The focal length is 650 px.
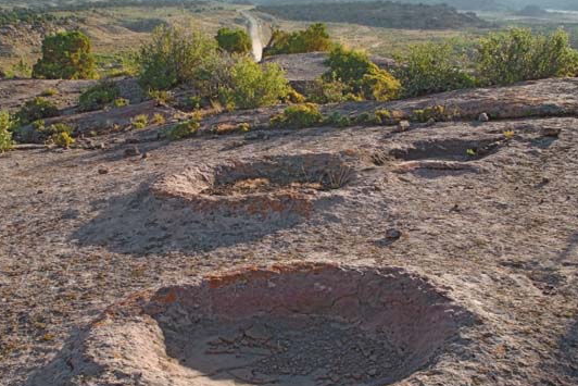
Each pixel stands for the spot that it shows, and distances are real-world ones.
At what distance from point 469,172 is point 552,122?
2.58 metres

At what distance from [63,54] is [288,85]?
14266mm

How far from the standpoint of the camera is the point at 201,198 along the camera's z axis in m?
9.00

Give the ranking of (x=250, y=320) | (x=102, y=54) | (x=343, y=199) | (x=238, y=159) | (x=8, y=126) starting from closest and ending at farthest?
(x=250, y=320) → (x=343, y=199) → (x=238, y=159) → (x=8, y=126) → (x=102, y=54)

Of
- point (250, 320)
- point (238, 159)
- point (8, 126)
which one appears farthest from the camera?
point (8, 126)

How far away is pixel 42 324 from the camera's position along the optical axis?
21.2ft

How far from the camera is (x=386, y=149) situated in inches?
416

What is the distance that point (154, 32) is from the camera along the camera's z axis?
2178 cm

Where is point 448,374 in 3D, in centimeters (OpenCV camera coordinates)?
(121, 138, 498)

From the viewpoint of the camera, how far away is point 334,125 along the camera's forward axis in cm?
1270

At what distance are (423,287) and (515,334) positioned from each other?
3.41 ft

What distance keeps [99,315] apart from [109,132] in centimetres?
1014

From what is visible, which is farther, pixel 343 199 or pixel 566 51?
pixel 566 51

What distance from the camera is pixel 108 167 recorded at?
11700mm

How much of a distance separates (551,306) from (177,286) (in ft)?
11.9

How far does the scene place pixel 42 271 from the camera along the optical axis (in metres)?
7.68

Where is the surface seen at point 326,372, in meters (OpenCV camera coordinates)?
(0.33, 1.56, 5.67)

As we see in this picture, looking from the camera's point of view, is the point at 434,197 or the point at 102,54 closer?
the point at 434,197

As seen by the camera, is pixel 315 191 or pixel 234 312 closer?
pixel 234 312

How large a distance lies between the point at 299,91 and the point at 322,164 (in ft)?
35.5

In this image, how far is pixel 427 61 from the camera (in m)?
15.5

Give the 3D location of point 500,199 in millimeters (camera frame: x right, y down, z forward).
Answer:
(2716, 84, 8414)

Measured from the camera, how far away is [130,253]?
7906 mm
